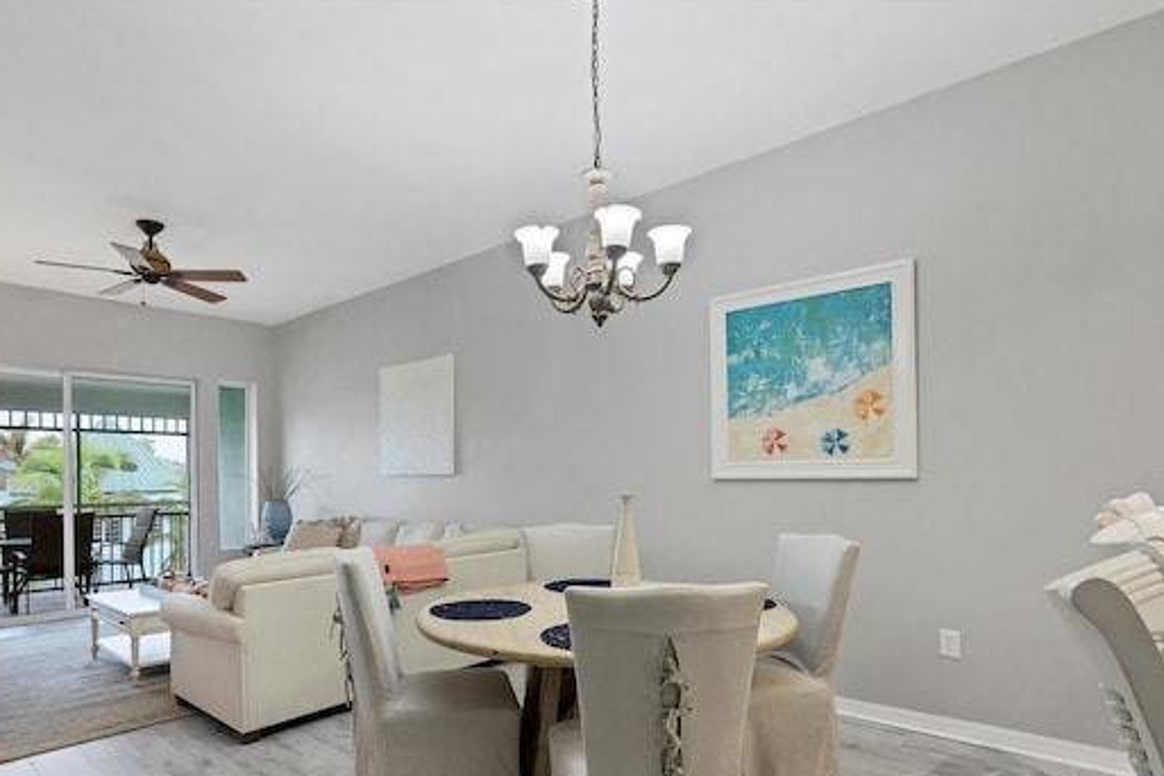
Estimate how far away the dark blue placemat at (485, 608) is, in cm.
243.0
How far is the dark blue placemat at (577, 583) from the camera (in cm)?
300.8
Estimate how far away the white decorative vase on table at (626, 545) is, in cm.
258.0
